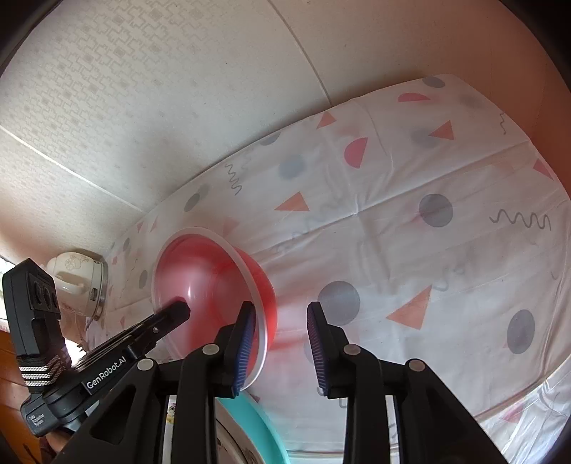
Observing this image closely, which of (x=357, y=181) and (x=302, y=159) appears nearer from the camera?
(x=357, y=181)

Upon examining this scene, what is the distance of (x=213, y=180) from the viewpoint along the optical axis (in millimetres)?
284

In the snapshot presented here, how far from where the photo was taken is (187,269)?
0.172m

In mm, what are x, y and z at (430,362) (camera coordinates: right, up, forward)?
(97, -73, 105)

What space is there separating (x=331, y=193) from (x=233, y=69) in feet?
0.665

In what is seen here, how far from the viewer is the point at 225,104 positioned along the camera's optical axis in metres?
0.242

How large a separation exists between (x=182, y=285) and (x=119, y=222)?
1.146 ft

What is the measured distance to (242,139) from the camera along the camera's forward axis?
29.9 centimetres

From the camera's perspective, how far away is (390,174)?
160 mm

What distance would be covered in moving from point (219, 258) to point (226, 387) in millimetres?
120

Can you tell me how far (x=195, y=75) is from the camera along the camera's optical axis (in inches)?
7.59

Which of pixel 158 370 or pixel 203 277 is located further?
pixel 203 277

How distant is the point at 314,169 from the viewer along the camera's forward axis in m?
0.202

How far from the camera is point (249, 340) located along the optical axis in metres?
0.096

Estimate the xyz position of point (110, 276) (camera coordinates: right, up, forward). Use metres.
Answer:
(-0.390, -0.062, 0.388)

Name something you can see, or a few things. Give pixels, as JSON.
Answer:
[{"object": "white appliance", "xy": [79, 278]}]

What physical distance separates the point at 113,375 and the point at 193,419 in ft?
0.251
